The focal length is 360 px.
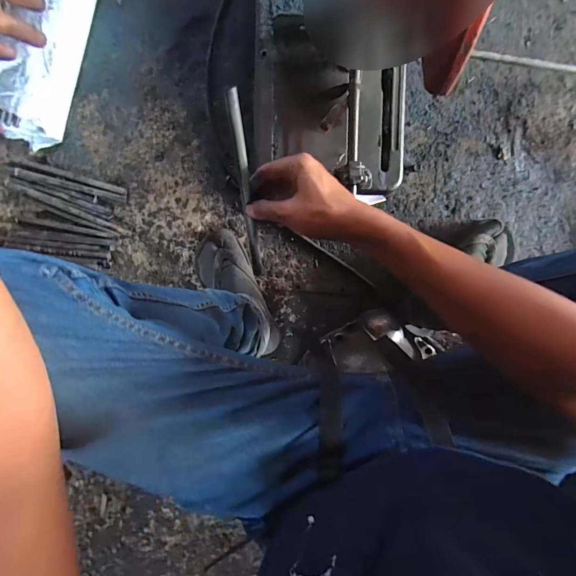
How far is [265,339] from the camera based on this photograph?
0.609 metres

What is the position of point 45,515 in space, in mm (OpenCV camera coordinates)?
(-160, 150, 233)

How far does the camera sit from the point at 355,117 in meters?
0.592

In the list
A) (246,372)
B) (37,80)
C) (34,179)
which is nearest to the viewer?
(246,372)

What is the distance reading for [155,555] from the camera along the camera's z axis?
0.765 metres

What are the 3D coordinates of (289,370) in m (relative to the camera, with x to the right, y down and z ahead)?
(0.002, 0.088, 0.380)

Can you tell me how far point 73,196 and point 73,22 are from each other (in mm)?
300

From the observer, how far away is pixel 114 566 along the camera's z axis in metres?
0.762

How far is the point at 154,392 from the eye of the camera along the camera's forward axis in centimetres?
31.3

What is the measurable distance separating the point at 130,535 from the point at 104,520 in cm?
6.4

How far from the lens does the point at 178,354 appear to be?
0.326m

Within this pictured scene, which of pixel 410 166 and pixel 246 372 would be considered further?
pixel 410 166

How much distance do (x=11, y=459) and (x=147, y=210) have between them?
21.68 inches

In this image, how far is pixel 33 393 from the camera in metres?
0.244

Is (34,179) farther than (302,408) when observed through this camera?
Yes

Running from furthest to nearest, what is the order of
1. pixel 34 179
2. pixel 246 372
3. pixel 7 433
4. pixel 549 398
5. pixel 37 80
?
pixel 34 179
pixel 37 80
pixel 246 372
pixel 549 398
pixel 7 433

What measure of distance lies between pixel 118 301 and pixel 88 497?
62.4 cm

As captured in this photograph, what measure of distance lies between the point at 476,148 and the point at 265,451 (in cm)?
65.6

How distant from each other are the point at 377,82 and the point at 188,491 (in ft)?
2.155

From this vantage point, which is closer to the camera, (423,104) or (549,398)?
(549,398)

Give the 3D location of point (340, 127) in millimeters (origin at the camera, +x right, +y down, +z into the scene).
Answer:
(89, -272, 617)

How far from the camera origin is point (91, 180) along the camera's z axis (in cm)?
69.9

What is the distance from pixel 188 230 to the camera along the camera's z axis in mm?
708
